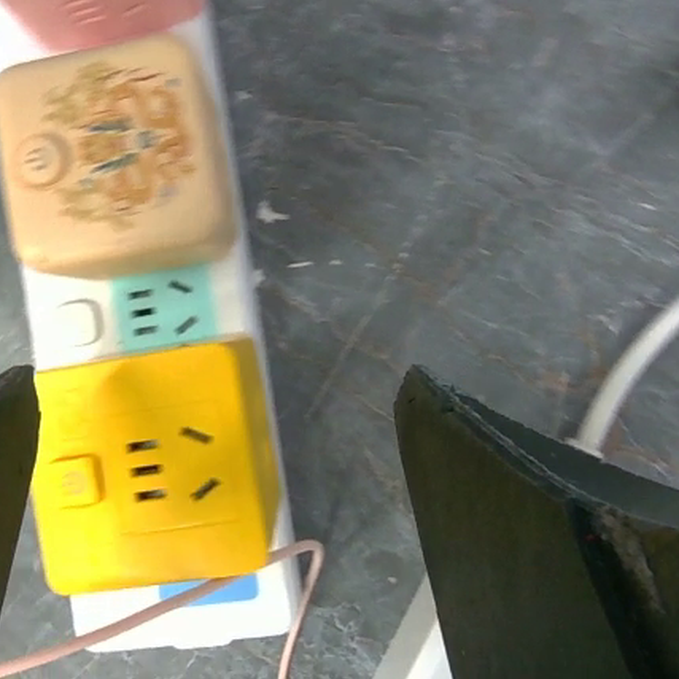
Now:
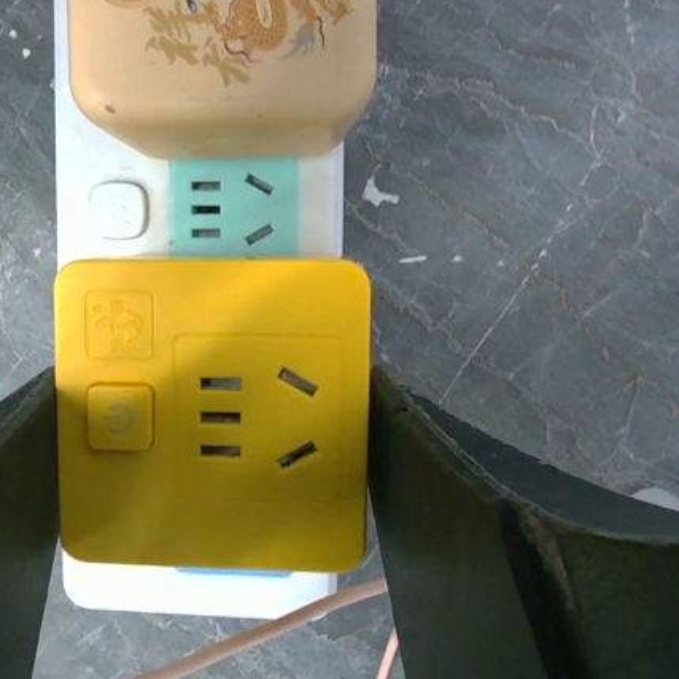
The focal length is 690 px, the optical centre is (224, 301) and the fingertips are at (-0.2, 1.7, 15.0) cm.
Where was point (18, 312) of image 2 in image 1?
out of view
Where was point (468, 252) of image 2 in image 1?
[344, 256]
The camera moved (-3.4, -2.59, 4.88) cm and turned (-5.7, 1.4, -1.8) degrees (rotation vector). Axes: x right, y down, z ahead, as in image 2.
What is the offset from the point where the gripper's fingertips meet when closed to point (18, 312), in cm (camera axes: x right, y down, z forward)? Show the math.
Match in image 1: out of view, so can't triangulate
Depth by eye ~ 22.4 cm
Right of the camera = (x - centre x) * depth / focal length = (18 - 224) * 22.4 / 690 = -6.7 cm
Down from the camera = (y - centre y) * depth / focal length = (312 - 301) * 22.4 / 690 = 0.4 cm
Offset = (right, down, depth) - fingertips = (-6.7, 0.4, 22.4) - (-0.2, 1.7, 15.0) = (-6.5, -1.3, 7.4) cm
Would the fingertips close on that exact spot? no
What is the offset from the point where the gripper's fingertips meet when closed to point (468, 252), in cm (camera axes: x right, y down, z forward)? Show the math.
Match in image 1: (344, 256)
Lens distortion: small
With the camera's turn undone = (344, 256) rotated by (5.7, -1.4, 1.8) degrees = (330, 190)
Parallax in x = 330 - 468 = -138 px
Pixels from centre = 330 - 224 = 106 px
Depth = (focal length * move right - pixels from centre * move ahead) / parallax = (690 * (-3.4) - 106 * 4.88) / (-138) = (-2346 - 517.28) / (-138) = -2863.28 / (-138) = 20.7 cm
Right of the camera = (x - centre x) * depth / focal length = (468 - 224) * 20.7 / 690 = 7.3 cm
Down from the camera = (y - centre y) * depth / focal length = (252 - 301) * 20.7 / 690 = -1.5 cm
Offset = (right, down, depth) - fingertips = (7.3, -1.5, 20.7) - (-0.2, 1.7, 15.0) = (7.5, -3.2, 5.7) cm
Would the fingertips close on that exact spot? no
